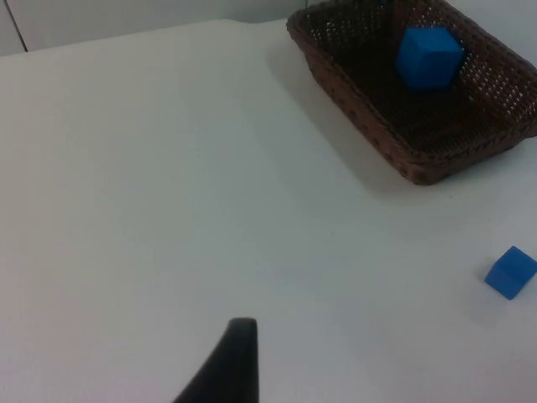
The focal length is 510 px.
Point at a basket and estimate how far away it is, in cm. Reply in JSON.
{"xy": [361, 101], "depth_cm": 51.9}
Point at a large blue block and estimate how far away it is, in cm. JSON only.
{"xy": [428, 57], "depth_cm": 57.4}
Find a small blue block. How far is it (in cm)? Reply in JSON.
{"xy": [511, 272], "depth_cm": 43.2}
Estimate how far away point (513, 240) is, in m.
0.489
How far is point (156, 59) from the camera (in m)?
0.676
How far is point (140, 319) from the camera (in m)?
0.434
